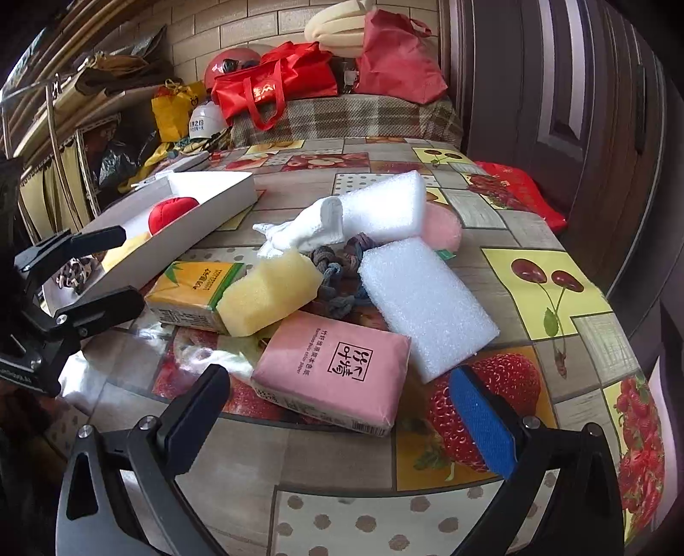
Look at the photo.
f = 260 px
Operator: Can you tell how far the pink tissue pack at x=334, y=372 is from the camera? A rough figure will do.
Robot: 0.12 metres
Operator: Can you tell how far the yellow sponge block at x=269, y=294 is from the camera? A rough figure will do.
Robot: 0.13 metres
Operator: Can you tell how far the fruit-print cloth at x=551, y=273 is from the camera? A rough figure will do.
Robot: 0.20 metres
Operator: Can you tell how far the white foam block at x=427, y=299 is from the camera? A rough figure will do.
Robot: 0.14 metres
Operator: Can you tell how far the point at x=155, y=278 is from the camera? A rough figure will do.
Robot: 0.22 metres
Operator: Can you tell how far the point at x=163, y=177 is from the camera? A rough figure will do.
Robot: 0.39 metres
